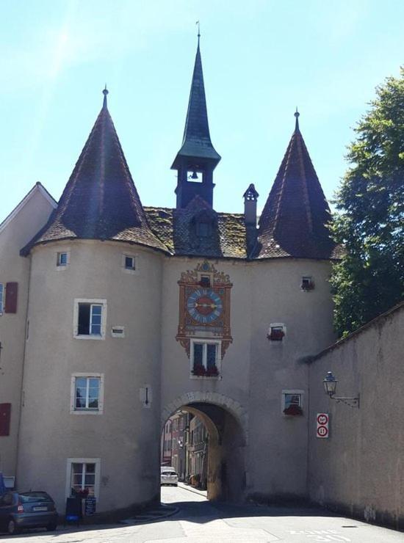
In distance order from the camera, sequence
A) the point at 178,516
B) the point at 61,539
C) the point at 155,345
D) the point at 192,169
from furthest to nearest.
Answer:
the point at 192,169
the point at 155,345
the point at 178,516
the point at 61,539

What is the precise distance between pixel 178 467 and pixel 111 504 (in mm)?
47340

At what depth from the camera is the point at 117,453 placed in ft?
102

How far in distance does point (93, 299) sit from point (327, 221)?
11.4 meters

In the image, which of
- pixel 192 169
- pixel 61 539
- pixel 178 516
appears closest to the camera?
pixel 61 539

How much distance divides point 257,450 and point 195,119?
20.1 metres

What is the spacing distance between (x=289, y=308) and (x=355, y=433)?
32.9 feet

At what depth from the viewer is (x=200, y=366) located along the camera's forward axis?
3419 cm

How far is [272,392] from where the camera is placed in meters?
34.2

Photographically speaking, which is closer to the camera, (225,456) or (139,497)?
(139,497)

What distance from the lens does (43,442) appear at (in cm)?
3084

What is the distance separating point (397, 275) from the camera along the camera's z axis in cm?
3089

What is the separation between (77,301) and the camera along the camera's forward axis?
105ft

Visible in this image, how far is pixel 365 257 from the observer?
31703 mm

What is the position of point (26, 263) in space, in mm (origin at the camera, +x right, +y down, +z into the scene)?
(-7435, -359, 34531)

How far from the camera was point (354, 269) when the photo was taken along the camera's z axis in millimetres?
31547

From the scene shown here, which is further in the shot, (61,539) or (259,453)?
(259,453)

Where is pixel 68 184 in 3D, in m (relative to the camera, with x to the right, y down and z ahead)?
(-5.86, -3.82, 35.75)

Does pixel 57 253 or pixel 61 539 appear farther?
pixel 57 253

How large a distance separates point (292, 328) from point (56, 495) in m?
11.8

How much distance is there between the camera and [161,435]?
33656 millimetres

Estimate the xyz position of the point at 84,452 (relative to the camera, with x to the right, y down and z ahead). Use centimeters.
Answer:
(-440, 680, 3058)

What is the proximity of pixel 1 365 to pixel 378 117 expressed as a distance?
1837cm
